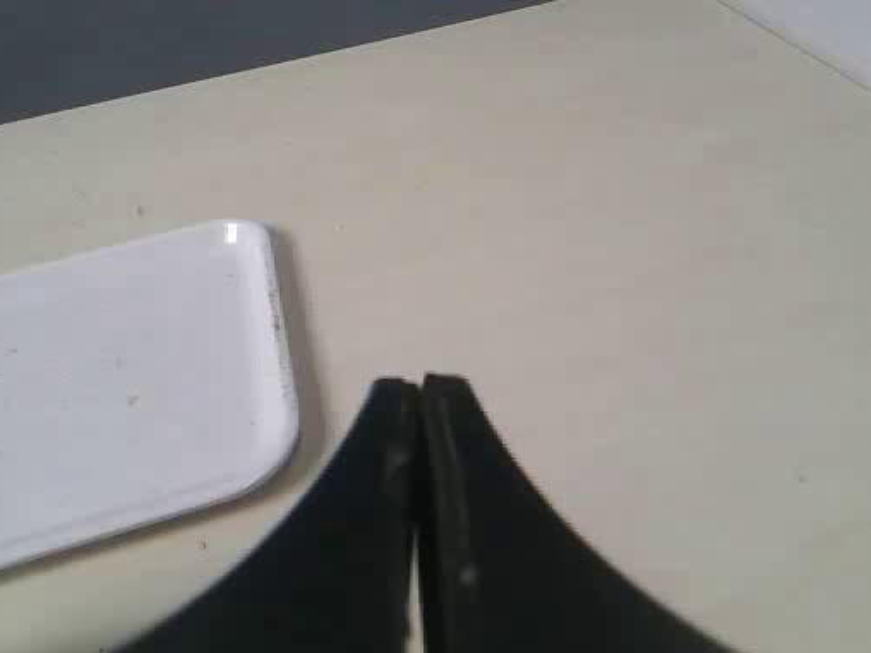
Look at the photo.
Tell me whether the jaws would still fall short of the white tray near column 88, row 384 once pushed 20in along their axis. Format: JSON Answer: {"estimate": false}
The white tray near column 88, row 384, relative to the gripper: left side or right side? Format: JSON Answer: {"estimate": "left"}
